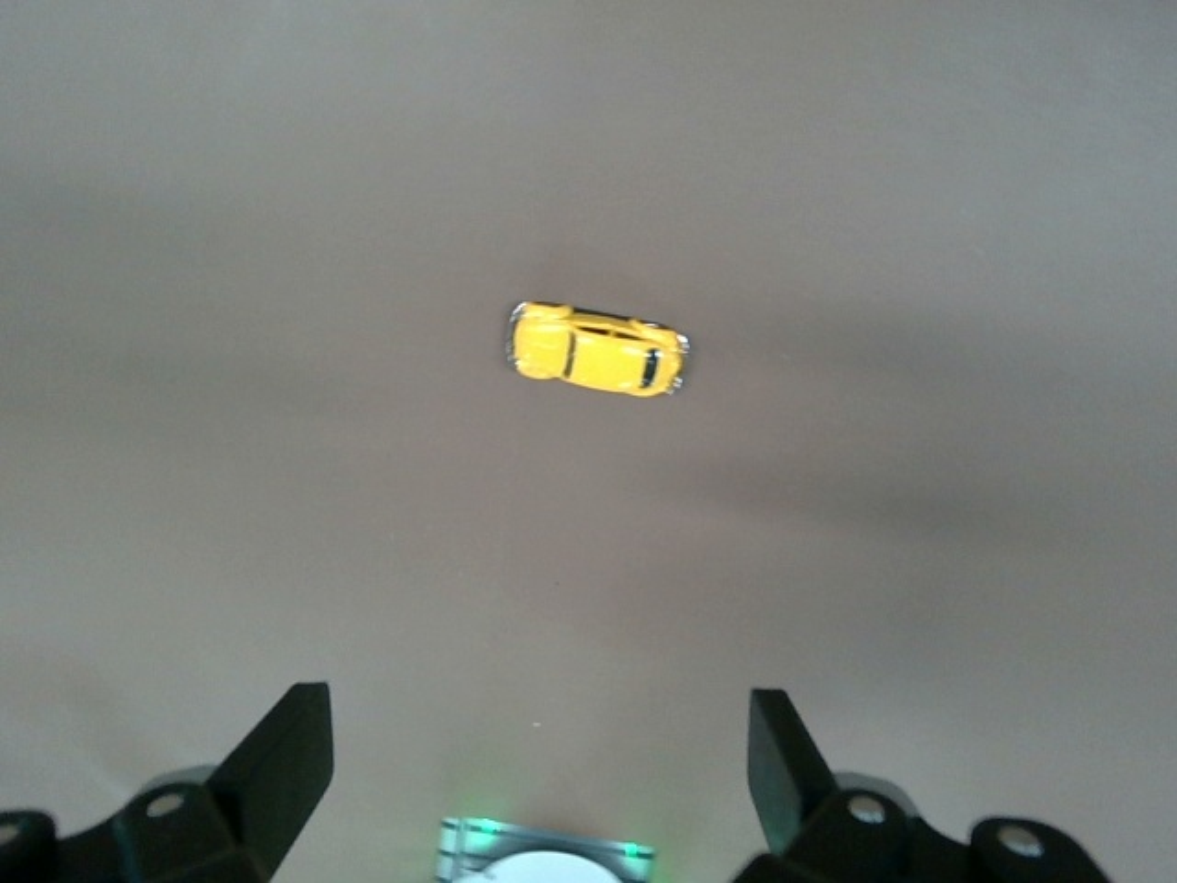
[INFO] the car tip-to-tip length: 11.1cm.
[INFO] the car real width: 4.7cm.
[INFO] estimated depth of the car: 42.7cm.
